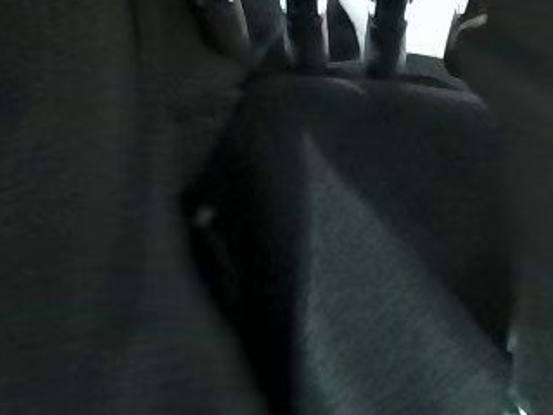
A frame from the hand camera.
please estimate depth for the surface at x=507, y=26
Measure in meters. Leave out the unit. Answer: 0.069
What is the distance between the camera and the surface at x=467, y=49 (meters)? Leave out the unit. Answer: 0.075
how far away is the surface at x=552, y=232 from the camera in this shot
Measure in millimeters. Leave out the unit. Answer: 81
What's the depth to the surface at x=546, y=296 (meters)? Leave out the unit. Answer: 0.088
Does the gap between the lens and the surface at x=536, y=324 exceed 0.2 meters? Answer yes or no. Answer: no
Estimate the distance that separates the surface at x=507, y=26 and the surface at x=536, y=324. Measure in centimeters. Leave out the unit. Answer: 5.3
